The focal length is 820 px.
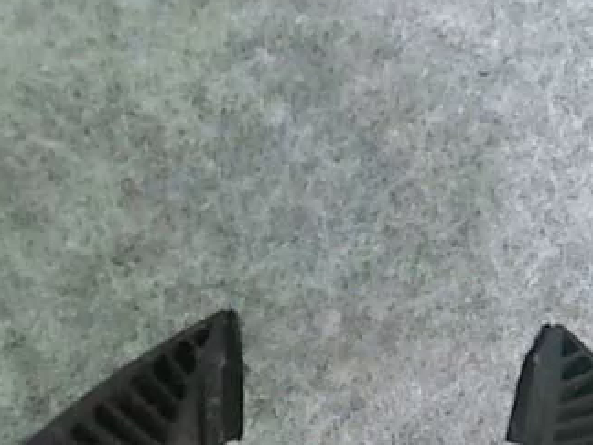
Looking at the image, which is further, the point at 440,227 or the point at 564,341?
the point at 440,227

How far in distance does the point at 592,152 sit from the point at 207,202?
73 mm

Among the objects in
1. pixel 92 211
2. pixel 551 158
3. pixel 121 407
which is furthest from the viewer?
pixel 551 158

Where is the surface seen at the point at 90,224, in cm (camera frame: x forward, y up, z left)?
(12.7, 0.0, 3.2)

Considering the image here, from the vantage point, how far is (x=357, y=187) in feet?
0.461

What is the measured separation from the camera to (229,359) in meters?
0.118

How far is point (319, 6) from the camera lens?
13.7 cm

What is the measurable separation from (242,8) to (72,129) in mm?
33

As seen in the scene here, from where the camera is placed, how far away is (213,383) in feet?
0.373

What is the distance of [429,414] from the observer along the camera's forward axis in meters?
0.146

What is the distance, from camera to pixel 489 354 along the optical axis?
14.9 centimetres

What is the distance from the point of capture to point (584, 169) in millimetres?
153

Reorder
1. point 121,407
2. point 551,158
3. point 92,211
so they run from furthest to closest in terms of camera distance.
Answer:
point 551,158
point 92,211
point 121,407

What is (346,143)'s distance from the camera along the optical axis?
0.139 metres

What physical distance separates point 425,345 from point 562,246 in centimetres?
3.2

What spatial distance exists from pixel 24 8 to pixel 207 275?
0.161 ft

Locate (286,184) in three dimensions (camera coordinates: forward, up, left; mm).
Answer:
(137, 6, 2)

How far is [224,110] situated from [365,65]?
2.6 centimetres

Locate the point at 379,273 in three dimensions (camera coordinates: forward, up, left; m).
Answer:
(0.142, -0.009, -0.014)

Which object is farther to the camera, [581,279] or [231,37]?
[581,279]

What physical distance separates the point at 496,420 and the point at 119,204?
0.078m

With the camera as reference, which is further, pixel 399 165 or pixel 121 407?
pixel 399 165

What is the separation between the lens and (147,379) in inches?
4.34
